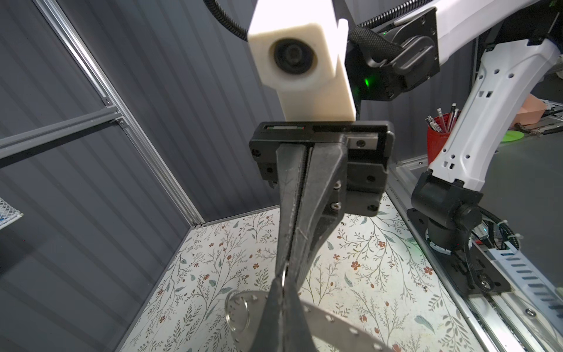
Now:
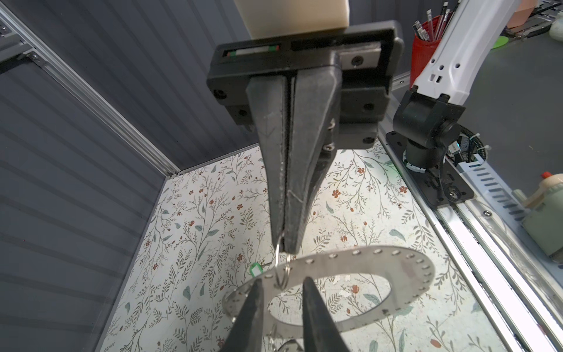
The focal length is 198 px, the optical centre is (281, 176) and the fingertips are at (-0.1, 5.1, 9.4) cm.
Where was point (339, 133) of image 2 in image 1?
[346, 196]
